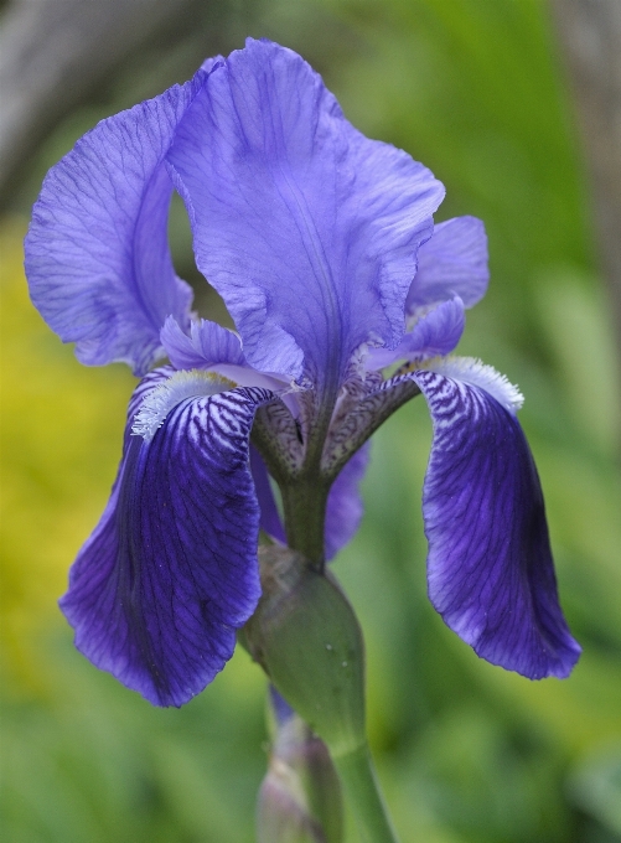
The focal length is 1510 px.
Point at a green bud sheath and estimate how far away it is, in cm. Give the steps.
Position in the image: (311, 647)
Opposite edges: (272, 546), (351, 751)
Size in pixels = √((351 - 272)² + (751 - 546)²) = 220 px
Physical size ≈ 3.8 cm
Distance = focal length × physical size / size in pixels = 1510 × 3.8 / 220 = 26.1 cm
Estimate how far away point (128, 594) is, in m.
0.25
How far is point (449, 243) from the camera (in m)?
0.29
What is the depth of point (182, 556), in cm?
24.3
